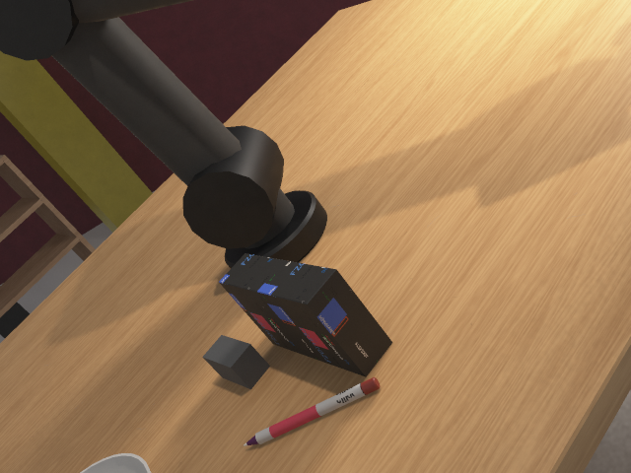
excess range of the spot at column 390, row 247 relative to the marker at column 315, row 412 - 15 centimeters
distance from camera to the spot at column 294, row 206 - 96 centimeters
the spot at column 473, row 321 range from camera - 65 centimeters
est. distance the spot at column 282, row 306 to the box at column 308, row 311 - 5 centimeters
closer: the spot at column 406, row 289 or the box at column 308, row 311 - the box at column 308, row 311
